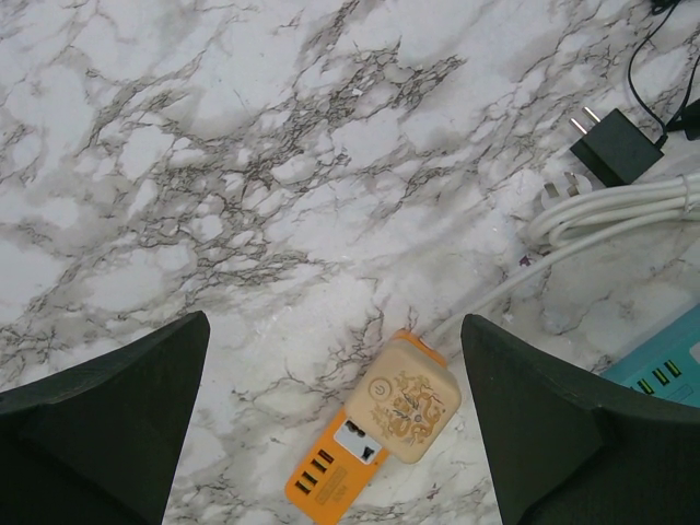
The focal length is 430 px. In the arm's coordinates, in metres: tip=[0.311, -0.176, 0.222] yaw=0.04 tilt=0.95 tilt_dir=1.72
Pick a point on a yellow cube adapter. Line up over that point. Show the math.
Yellow cube adapter: pixel (407, 396)
Where the gripper would land: (383, 307)
Error right in the picture ≈ 0.022 m
Error up in the picture ≈ -0.052 m
Picture right, in the arm's axes = (cos(yaw), sin(yaw)) = (cos(0.04), sin(0.04)) = (0.999, 0.040)
Picture up, in the arm's axes = (-sin(yaw), cos(yaw)) = (-0.040, 0.999)
Move = error right · picture right + error up · picture up = 0.022 · (0.999, 0.040) + (-0.052) · (-0.040, 0.999) = (0.024, -0.051) m
Target = tip + move = (0.311, -0.176) + (0.024, -0.051) = (0.335, -0.227) m
Length of the move = √(0.024² + (-0.051)²) = 0.056 m
Lined up before the move (within 0.02 m)? 0.056 ≥ 0.02, so no
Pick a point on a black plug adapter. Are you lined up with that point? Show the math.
Black plug adapter: pixel (614, 148)
Where the gripper would land: (383, 307)
Error right in the picture ≈ 0.170 m
Error up in the picture ≈ 0.114 m
Picture right, in the arm's axes = (cos(yaw), sin(yaw)) = (cos(0.04), sin(0.04)) = (0.999, 0.040)
Picture up, in the arm's axes = (-sin(yaw), cos(yaw)) = (-0.040, 0.999)
Move = error right · picture right + error up · picture up = 0.170 · (0.999, 0.040) + 0.114 · (-0.040, 0.999) = (0.165, 0.121) m
Target = tip + move = (0.311, -0.176) + (0.165, 0.121) = (0.476, -0.055) m
Length of the move = √(0.165² + 0.121²) = 0.205 m
Lined up (within 0.02 m)? 0.205 ≥ 0.02, so no
